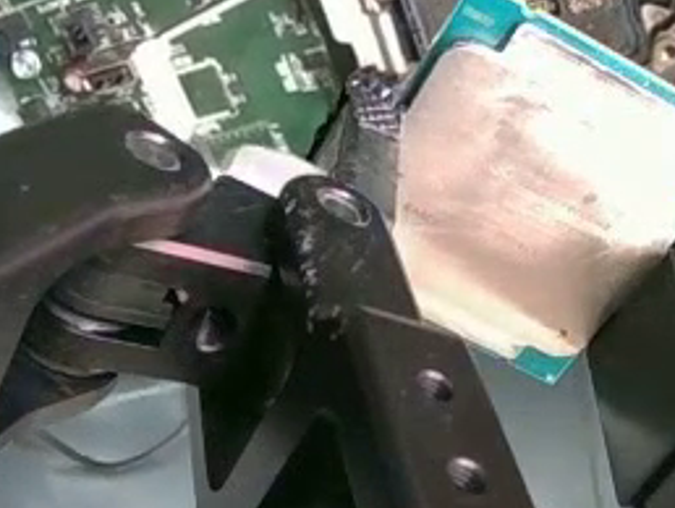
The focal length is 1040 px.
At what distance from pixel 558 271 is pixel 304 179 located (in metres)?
0.046

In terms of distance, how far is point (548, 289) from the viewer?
14.8 centimetres

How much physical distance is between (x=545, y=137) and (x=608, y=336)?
0.031m

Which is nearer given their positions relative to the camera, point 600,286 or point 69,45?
point 600,286

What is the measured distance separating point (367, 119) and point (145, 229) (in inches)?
1.70

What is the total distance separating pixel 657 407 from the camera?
128mm

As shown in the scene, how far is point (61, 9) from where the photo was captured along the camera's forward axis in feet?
0.940

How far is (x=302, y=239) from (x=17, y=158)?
0.029 metres

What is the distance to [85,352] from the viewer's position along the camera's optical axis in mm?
106

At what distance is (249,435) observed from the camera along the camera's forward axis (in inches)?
4.12

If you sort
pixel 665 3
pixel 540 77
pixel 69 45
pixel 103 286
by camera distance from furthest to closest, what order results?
pixel 69 45, pixel 665 3, pixel 540 77, pixel 103 286

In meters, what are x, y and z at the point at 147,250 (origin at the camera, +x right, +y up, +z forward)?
(-0.018, 0.000, 0.103)

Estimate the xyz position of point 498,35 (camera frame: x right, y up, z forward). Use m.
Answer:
(0.021, 0.029, 0.136)

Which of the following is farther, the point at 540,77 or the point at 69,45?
the point at 69,45

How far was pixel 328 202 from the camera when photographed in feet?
0.379

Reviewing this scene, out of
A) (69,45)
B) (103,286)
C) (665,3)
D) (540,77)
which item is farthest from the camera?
(69,45)

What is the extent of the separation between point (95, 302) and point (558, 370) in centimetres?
7.5

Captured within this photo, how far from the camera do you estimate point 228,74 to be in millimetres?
291

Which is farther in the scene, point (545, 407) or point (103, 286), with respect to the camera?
point (545, 407)

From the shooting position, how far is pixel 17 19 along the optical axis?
0.289 meters

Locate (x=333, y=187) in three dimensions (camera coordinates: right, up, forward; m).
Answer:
(0.000, 0.008, 0.119)

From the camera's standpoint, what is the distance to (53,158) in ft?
0.318
